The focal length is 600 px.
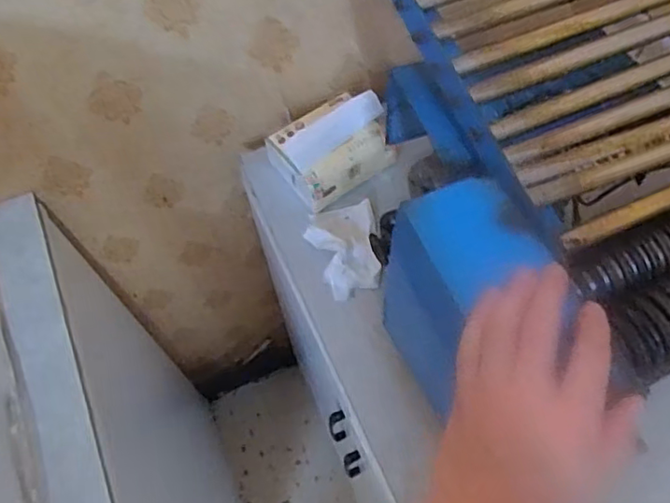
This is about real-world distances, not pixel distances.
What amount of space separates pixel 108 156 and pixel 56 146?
0.062 metres

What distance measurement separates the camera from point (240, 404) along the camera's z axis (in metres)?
1.458

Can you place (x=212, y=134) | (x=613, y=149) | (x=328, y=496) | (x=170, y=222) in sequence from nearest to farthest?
(x=613, y=149) → (x=212, y=134) → (x=170, y=222) → (x=328, y=496)

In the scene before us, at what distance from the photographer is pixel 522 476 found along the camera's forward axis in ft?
1.009

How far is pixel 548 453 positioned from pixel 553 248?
13.9 cm

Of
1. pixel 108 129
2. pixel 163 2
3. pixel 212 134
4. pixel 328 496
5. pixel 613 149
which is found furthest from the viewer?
pixel 328 496

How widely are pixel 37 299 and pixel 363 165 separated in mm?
376

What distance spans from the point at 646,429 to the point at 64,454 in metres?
0.543

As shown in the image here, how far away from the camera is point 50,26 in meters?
0.536

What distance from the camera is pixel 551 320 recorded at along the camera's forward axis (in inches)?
13.71

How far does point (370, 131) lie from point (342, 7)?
13.7cm

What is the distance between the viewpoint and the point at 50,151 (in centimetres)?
65.9

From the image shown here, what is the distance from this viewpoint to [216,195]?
2.793 ft

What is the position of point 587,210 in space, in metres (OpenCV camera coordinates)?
(0.267, -0.043, 0.633)

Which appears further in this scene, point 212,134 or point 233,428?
point 233,428

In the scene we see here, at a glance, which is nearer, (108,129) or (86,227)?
(108,129)

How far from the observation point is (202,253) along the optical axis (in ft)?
3.207

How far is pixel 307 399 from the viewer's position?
1432mm

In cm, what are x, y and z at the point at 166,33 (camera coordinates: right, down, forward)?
(-16.4, -21.2, 59.1)

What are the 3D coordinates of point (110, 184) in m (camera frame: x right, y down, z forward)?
(-0.273, -0.081, 0.740)

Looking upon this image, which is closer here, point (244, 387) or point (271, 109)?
point (271, 109)

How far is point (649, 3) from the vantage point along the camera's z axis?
49.7 centimetres

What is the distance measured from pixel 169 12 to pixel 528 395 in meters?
0.472
